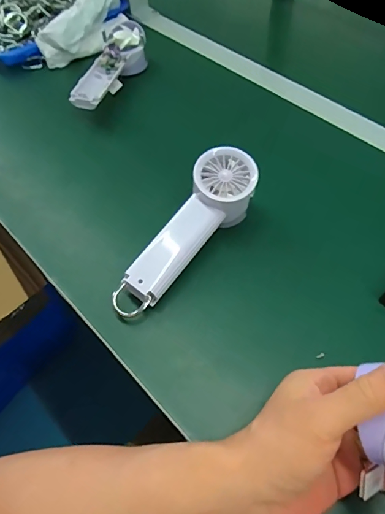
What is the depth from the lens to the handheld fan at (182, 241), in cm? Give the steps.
Opposite edges: (240, 149), (131, 318)
True size parallel to the image plane ≈ 20.0 cm
Size in the image = √((240 − 131)² + (318 − 149)²) = 201 px
Focal length ≈ 400 px
Depth = focal length × true size / size in the image = 400 × 20.0 / 201 = 39.8 cm
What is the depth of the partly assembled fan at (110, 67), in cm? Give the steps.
Opposite edges: (137, 23), (86, 110)
True size parallel to the image plane ≈ 14.4 cm
Size in the image = √((137 − 86)² + (110 − 23)²) = 101 px
Depth = focal length × true size / size in the image = 400 × 14.4 / 101 = 57.0 cm
